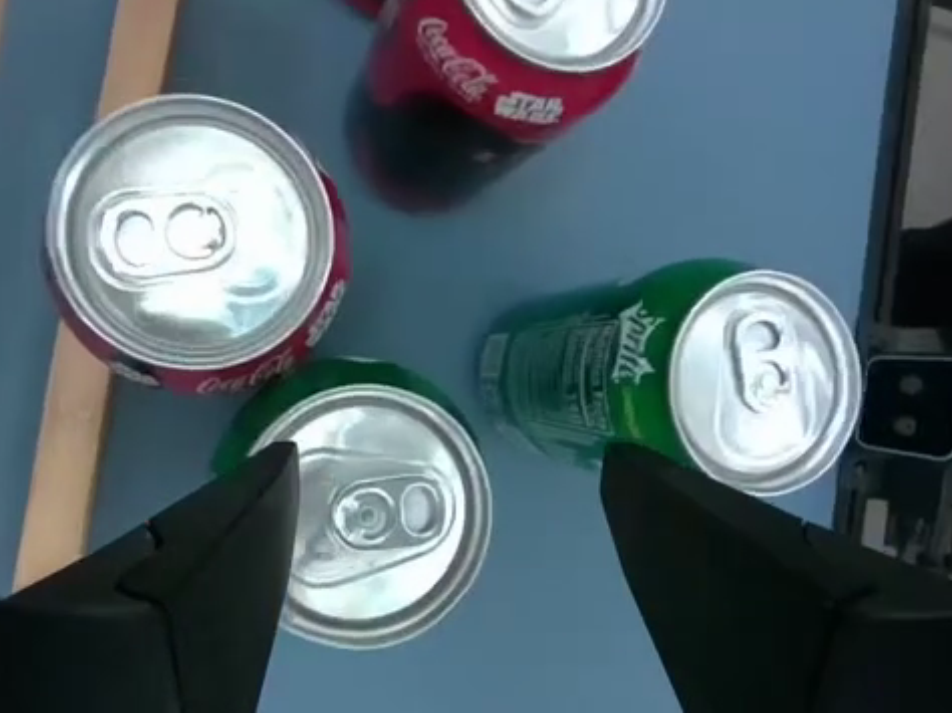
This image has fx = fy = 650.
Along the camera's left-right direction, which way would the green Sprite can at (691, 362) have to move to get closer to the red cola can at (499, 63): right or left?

left

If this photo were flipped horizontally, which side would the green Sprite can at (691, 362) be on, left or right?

left

